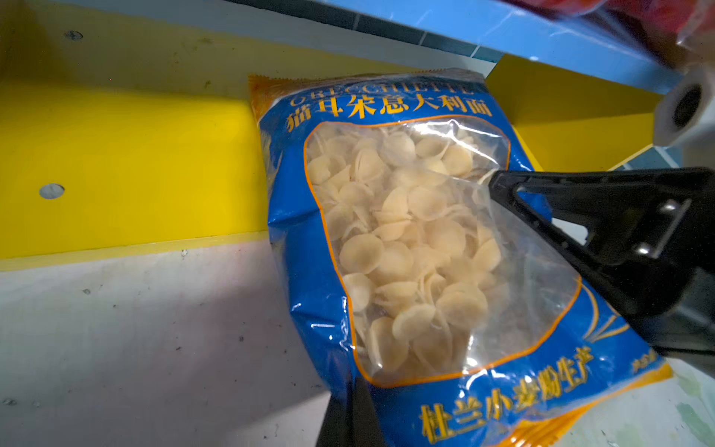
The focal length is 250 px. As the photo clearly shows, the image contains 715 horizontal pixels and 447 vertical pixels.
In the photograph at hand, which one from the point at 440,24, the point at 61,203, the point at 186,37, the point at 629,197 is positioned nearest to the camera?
the point at 440,24

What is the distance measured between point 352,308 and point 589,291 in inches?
3.83

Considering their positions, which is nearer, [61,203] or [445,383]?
[445,383]

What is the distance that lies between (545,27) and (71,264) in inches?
9.49

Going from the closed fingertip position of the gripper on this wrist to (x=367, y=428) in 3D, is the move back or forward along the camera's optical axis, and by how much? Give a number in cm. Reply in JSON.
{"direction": "back", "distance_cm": 2.7}

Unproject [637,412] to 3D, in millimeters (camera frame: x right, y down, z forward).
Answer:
(257, 137, 221)

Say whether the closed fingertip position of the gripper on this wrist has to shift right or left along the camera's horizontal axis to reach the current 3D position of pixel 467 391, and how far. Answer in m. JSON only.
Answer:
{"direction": "right", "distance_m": 0.043}

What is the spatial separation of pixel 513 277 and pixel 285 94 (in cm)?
16.2

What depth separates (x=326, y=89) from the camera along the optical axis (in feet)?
0.516

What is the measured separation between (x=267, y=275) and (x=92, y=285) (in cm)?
9.0

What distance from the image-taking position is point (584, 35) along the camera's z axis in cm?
10.4

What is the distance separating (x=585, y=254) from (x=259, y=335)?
0.167 metres

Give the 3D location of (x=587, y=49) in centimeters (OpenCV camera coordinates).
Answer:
(10.5, -8.0, 11.0)

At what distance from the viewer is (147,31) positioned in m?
0.204

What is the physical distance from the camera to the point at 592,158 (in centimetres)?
27.8

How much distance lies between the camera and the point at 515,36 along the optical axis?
9.4 cm

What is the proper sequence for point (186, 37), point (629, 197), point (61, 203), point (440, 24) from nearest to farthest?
point (440, 24) → point (629, 197) → point (61, 203) → point (186, 37)

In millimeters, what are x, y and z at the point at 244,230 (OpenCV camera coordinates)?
(-66, -8, 161)

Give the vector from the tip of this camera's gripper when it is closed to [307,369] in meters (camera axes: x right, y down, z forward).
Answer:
(-0.024, 0.019, 0.056)

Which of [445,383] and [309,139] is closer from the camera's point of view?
[445,383]

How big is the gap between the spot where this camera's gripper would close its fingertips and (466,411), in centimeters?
4.2

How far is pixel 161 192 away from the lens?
15.5cm

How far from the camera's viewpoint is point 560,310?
0.101 m

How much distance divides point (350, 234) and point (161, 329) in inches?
4.51

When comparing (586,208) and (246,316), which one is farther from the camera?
(246,316)

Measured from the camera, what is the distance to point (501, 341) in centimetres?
9.7

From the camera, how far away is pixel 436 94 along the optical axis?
0.166m
